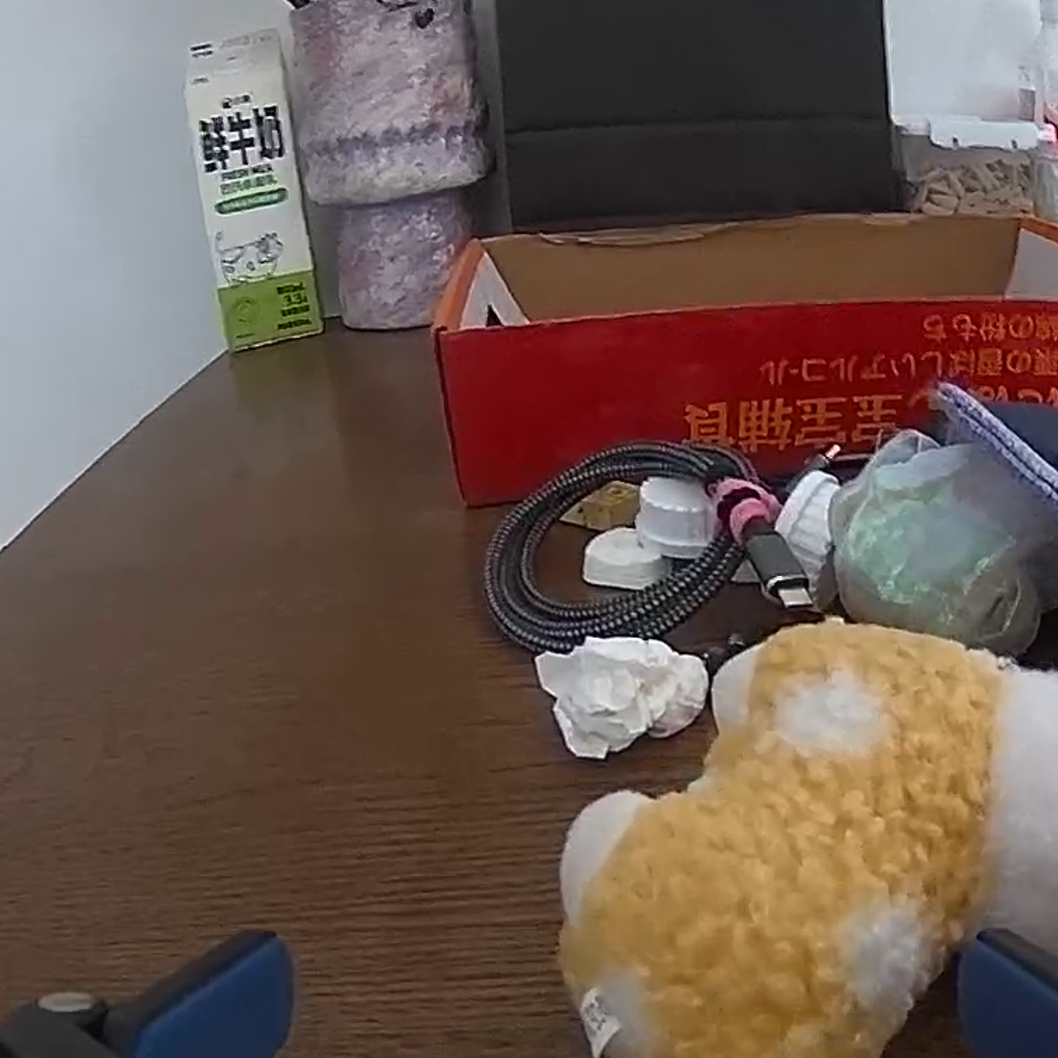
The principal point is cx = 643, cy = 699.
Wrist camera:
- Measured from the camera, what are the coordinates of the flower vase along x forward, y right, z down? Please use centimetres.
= (60.3, -15.2, -34.4)
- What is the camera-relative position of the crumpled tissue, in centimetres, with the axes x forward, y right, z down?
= (25.3, -0.3, 0.3)
